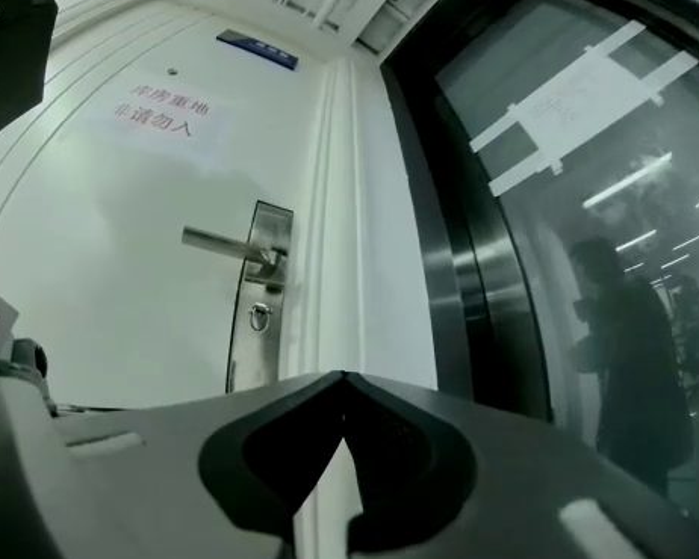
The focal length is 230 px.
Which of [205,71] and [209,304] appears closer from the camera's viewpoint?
[209,304]

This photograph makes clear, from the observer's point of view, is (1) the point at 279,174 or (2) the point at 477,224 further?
(2) the point at 477,224

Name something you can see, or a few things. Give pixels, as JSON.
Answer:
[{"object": "small blue sign", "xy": [254, 50]}]

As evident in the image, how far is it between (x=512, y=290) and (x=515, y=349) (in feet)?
0.41

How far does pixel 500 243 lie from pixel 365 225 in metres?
0.33

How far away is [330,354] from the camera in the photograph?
32.4cm

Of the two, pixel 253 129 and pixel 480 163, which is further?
pixel 480 163

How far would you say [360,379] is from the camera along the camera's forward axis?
0.338ft

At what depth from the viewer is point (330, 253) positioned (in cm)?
38.1

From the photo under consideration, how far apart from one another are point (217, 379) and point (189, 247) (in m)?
0.19

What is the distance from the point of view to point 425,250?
21.02 inches

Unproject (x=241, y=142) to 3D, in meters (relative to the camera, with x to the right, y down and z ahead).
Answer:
(-0.221, -0.273, 0.388)

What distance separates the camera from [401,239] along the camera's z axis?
0.51 m

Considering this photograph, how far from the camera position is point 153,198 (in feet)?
0.91

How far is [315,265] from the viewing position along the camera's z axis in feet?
1.20

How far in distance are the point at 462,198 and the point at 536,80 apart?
1.388ft

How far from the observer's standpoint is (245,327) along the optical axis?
30.4 cm

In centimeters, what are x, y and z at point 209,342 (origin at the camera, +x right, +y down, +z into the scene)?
(-18.9, 8.8, 27.9)
